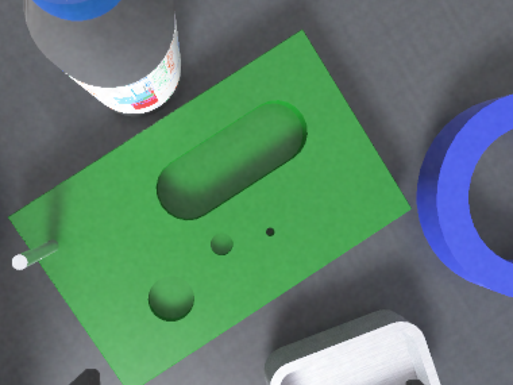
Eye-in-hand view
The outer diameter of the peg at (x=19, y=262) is 0.006 meters.
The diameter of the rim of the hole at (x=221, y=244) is 0.012 meters.
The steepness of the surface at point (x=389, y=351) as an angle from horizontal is 0 degrees.
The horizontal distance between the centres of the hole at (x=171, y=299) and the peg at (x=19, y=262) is 0.065 meters.
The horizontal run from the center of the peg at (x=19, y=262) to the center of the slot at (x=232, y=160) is 0.100 meters.
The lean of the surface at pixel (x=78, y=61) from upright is 20 degrees.
